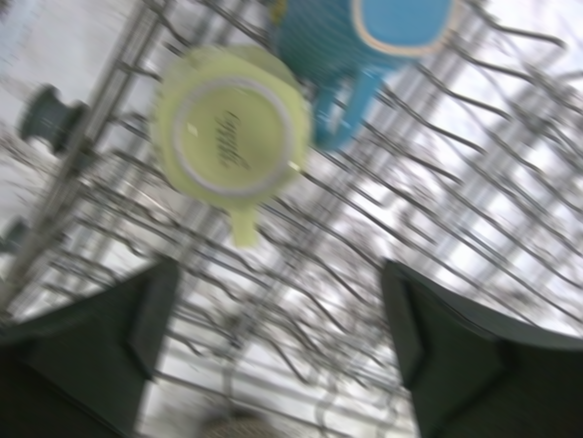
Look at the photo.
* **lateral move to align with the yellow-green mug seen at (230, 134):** Left 1.9 centimeters.
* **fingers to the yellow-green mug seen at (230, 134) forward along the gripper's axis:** 3.6 centimeters.
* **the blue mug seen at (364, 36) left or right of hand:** Right.
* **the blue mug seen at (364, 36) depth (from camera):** 14.5 centimeters.
